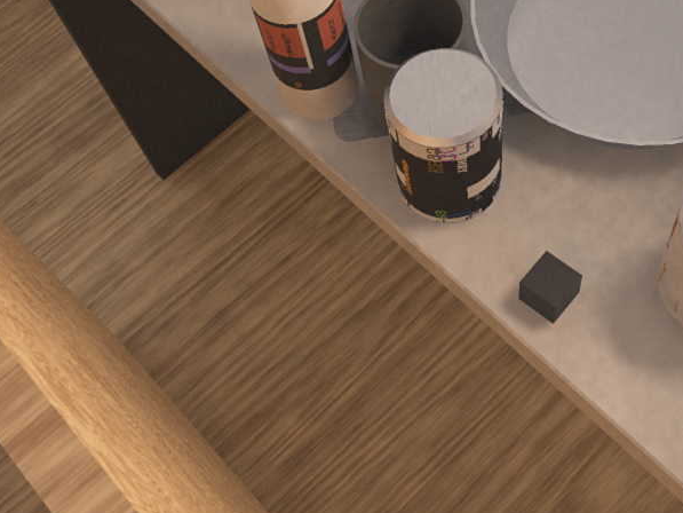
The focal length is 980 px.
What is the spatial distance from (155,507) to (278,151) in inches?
45.77

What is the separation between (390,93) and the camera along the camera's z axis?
0.605 m

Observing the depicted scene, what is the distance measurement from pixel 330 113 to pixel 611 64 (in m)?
0.213

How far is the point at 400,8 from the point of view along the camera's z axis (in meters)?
0.695

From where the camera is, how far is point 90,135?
1.548 meters

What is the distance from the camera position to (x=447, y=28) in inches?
27.55

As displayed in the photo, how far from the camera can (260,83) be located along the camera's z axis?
2.485ft

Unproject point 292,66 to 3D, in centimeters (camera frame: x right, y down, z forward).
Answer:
(-3.4, -13.1, 67.5)

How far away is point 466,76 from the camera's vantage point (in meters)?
0.602

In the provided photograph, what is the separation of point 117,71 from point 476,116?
0.789 m

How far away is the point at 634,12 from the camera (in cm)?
73.2

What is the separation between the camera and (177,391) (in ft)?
4.420

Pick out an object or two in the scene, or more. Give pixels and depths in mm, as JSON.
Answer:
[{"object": "pan", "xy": [644, 10], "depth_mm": 731}, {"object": "can", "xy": [446, 133], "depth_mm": 587}]

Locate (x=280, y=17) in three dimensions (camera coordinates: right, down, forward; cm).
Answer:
(-3.9, -15.4, 62.6)
